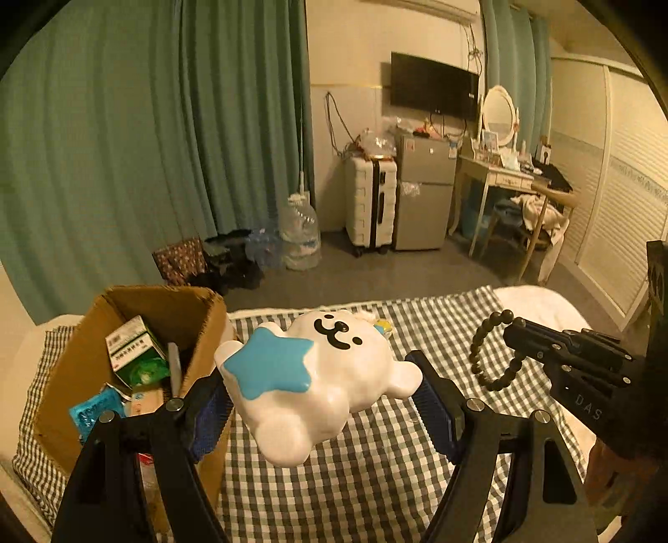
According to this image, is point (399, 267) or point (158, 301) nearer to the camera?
point (158, 301)

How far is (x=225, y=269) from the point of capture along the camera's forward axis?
1547 mm

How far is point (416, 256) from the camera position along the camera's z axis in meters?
1.698

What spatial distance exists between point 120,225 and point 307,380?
1.321 meters

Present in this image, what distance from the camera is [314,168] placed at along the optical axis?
5.624ft

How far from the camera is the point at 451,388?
0.270ft

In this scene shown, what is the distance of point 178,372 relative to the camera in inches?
9.84

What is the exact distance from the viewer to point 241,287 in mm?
1468

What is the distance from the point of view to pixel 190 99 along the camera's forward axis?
128.2 cm

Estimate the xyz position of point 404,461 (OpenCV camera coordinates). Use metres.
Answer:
(0.097, 0.211, 0.247)

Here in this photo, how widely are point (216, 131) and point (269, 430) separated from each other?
2.011 m

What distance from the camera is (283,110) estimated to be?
147.8 centimetres

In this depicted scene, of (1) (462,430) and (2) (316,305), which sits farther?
(2) (316,305)

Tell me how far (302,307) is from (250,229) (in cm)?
101.5

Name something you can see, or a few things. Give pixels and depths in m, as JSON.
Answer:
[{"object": "bed", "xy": [376, 480], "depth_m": 0.233}]

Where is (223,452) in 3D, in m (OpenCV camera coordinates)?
(-0.123, 0.204, 0.252)

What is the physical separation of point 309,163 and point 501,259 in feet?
5.322

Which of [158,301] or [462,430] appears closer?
[462,430]
